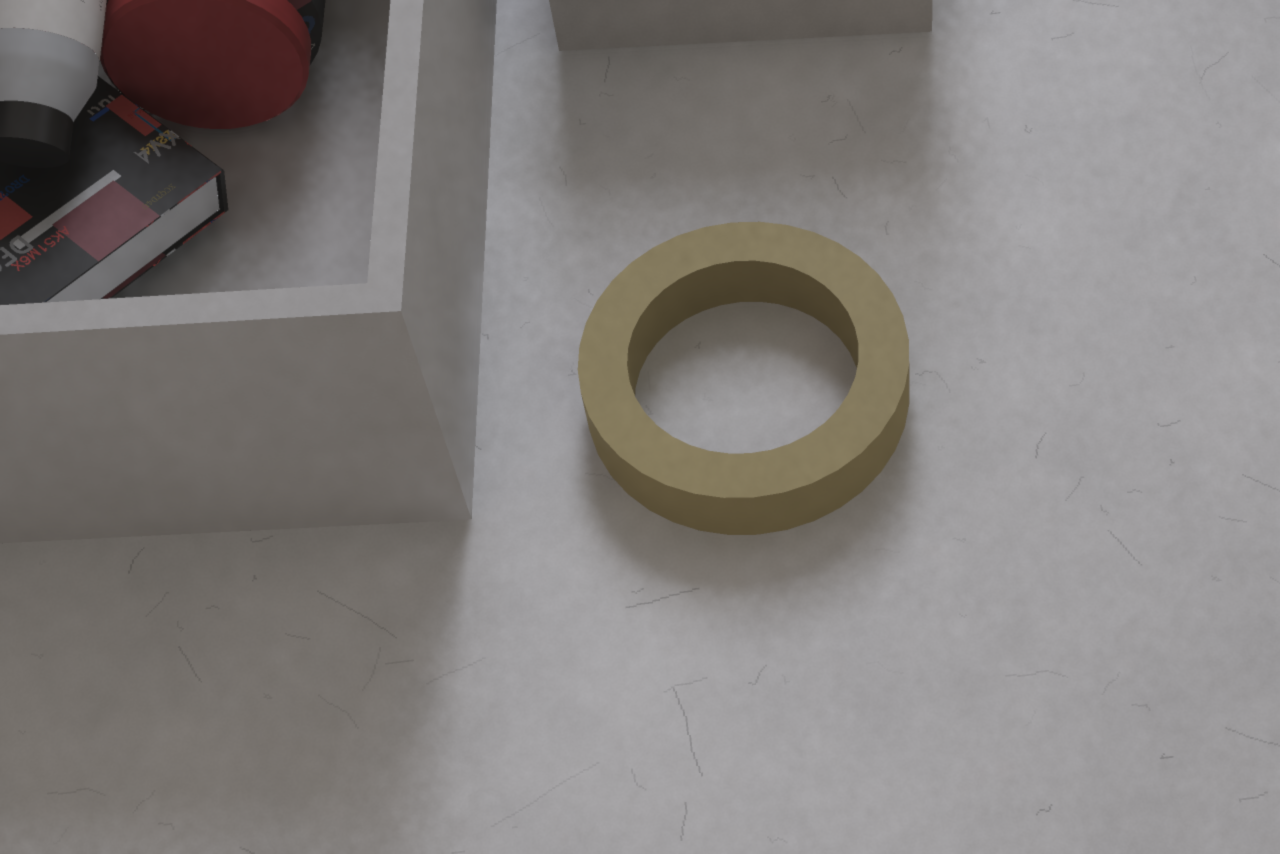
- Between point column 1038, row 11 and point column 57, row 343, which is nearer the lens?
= point column 57, row 343
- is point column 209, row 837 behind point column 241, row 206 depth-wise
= no
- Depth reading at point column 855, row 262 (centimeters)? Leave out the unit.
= 74.5
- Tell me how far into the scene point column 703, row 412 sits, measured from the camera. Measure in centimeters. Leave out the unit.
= 74.8
